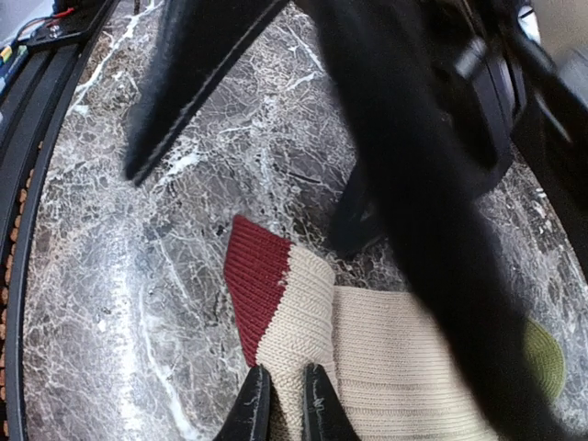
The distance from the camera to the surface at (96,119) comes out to 17 centimeters.
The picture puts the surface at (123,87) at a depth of 19 centimeters.
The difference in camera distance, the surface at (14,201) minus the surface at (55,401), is 4 centimeters.
